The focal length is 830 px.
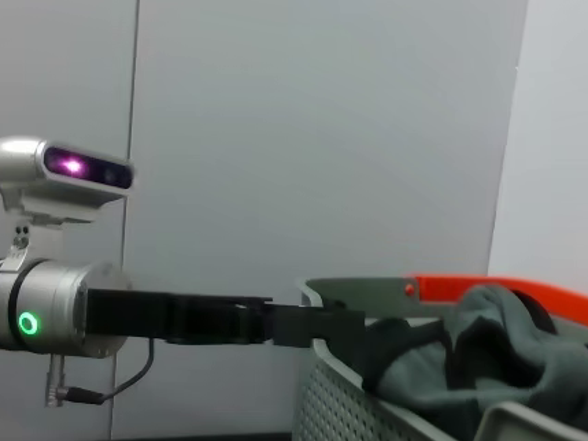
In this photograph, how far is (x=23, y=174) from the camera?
0.46 meters

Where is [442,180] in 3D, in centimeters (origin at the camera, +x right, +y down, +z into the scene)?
(15.7, -4.3, 88.1)

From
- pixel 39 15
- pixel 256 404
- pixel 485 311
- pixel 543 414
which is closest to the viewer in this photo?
pixel 543 414

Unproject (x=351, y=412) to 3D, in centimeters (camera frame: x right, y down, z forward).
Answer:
(3.8, 12.9, 55.7)

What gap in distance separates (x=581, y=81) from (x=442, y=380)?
404 millimetres

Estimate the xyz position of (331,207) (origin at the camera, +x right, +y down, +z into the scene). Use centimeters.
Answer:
(3.8, -1.3, 84.2)

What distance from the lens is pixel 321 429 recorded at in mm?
602

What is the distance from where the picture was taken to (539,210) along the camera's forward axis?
846 mm

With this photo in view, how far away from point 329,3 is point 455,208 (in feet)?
0.85

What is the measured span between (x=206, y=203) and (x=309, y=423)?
10.21 inches

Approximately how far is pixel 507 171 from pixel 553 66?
0.12 meters

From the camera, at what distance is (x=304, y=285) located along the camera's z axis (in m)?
0.65

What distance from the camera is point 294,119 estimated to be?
81.3 cm

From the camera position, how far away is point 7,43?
714 millimetres

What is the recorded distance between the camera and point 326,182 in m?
0.84

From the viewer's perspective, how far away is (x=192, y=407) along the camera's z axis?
823mm

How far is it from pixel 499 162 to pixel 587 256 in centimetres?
16.6

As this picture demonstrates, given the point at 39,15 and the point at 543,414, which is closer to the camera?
the point at 543,414

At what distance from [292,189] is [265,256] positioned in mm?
72

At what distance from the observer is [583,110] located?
0.80m

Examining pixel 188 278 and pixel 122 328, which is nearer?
pixel 122 328

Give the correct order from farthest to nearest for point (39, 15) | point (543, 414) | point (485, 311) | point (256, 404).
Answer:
1. point (256, 404)
2. point (39, 15)
3. point (485, 311)
4. point (543, 414)

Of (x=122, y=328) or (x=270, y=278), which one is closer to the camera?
(x=122, y=328)
